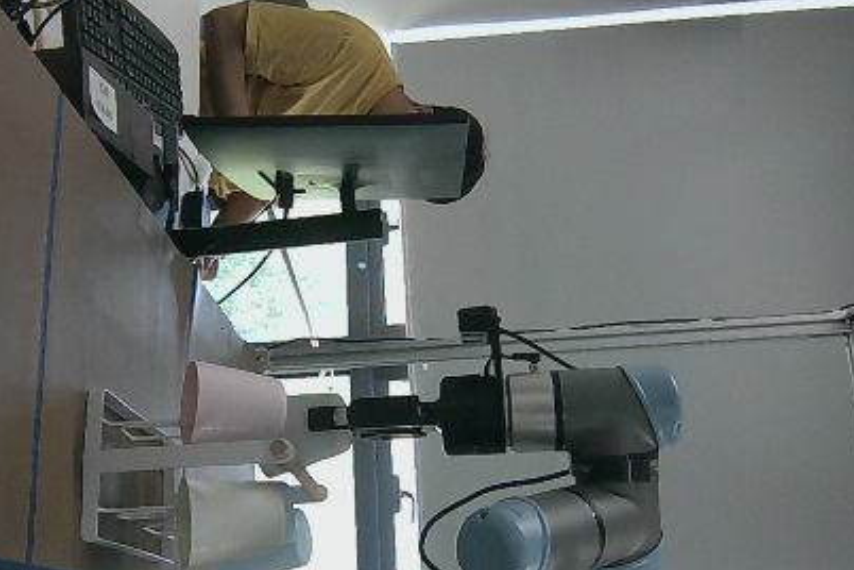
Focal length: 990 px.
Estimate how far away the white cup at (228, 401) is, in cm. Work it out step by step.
Actual size ≈ 9.1 cm
Edges: (181, 401), (285, 401)
Size in the image = 285 − 181 = 104 px
Distance = focal length × actual size ÷ size in the image = 990 × 9.1 ÷ 104 = 86.6 cm
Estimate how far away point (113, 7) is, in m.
1.250
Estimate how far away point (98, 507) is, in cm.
83.9
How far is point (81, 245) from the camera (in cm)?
86.0
